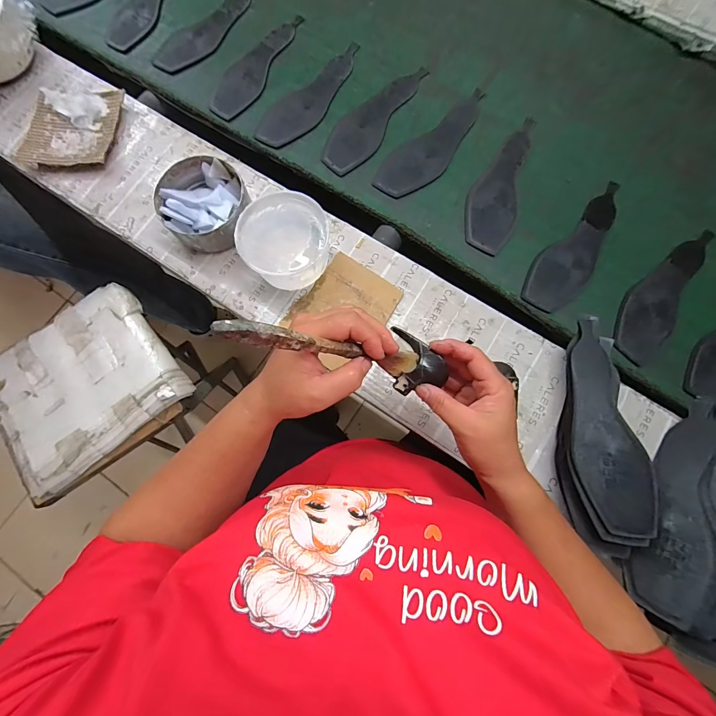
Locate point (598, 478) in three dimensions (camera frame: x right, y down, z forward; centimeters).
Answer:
(26.0, 13.1, 38.4)

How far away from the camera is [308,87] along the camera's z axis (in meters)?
0.59

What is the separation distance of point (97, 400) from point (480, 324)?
0.65 meters

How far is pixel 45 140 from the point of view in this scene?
54.6 centimetres

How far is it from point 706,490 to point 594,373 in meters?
0.16

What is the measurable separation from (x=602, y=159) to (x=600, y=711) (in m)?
0.67

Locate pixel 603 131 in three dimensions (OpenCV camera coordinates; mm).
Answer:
(391, -361, 564)

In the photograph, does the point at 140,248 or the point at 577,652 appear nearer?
the point at 577,652

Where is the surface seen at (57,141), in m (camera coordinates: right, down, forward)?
(-0.462, -0.332, 0.544)

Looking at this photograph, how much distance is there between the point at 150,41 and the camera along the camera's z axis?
0.62m

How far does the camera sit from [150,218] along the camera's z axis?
520 mm

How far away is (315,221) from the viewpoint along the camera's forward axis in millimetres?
455

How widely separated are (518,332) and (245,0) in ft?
2.47

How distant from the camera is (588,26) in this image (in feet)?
1.99

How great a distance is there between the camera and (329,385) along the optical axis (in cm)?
26.6

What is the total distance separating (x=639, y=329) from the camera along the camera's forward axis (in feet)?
1.67

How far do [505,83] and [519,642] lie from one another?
730mm

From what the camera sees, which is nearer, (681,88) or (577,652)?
(577,652)

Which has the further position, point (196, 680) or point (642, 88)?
point (642, 88)

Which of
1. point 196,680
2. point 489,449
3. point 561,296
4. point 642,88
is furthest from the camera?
point 642,88

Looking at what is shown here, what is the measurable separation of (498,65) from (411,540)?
0.73 meters

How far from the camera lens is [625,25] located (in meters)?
0.61

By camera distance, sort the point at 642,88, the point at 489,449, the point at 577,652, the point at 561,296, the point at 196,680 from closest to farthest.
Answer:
the point at 196,680 < the point at 577,652 < the point at 489,449 < the point at 561,296 < the point at 642,88
